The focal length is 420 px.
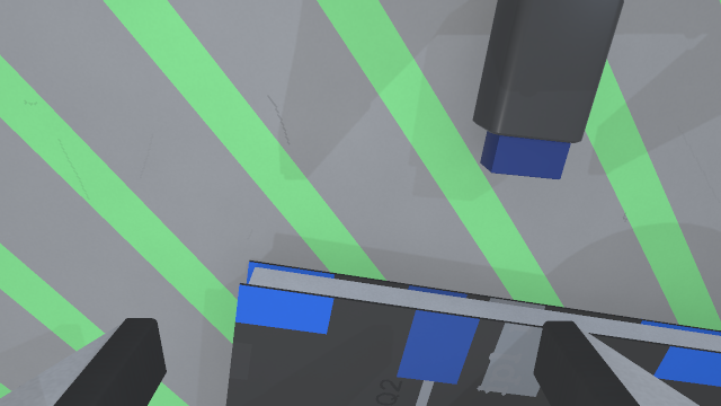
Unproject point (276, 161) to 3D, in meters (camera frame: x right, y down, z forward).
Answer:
(-0.024, -0.012, 0.117)

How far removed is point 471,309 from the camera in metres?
0.13

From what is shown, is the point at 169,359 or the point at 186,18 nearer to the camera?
the point at 186,18

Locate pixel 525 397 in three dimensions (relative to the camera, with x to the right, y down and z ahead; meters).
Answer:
(0.053, 0.063, 0.134)

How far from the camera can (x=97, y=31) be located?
103 mm

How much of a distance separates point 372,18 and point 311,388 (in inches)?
4.26

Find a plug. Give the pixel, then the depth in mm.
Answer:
(541, 81), 95 mm

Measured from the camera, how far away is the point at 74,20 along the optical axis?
0.10m

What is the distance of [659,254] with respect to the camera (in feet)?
0.44

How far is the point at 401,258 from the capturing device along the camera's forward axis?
0.426 feet

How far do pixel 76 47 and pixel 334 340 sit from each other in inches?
4.06

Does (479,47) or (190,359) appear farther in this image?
(190,359)

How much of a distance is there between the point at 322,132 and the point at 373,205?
26mm

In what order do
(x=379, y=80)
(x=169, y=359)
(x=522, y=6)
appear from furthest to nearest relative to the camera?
(x=169, y=359)
(x=379, y=80)
(x=522, y=6)

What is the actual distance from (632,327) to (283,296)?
116 millimetres

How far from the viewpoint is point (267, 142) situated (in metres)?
0.12

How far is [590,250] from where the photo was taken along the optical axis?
13.2cm

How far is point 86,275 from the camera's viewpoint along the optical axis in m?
0.13
